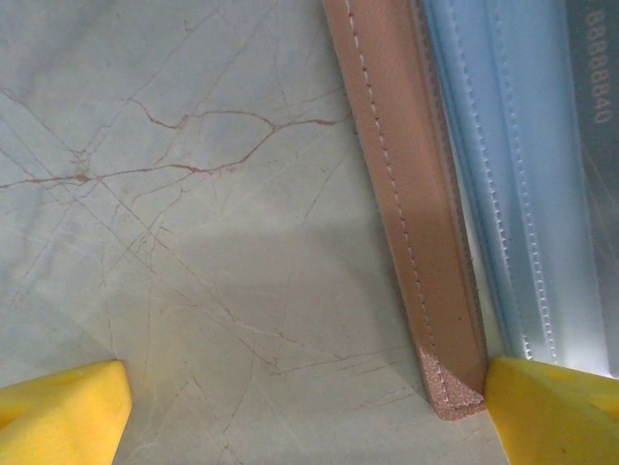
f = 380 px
The camera is separated from the table at (145, 242) by 0.08 m.
The distance from the camera to the surface at (278, 112) comes out to 0.07 m.
The camera sees the surface at (43, 124) at a depth of 0.07 m.
The Euclidean distance from the table at (145, 242) to the surface at (43, 124) measures 0.03 m.
The surface at (512, 191) appears at a camera distance of 0.08 m.
